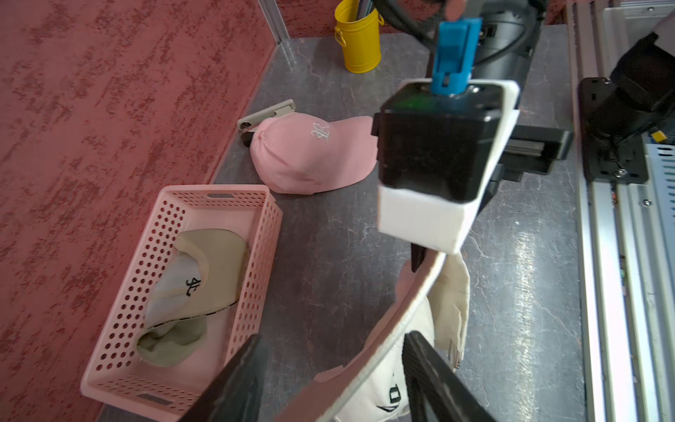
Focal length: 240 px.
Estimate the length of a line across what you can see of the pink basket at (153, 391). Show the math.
Real span ≈ 26.6 cm
Edges: (127, 270), (259, 326)
Span in the image = sqrt((259 - 127)^2 + (326 - 270)^2) = 143 px
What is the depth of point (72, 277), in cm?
38.7
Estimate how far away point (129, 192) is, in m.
0.445
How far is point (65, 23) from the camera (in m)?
0.337
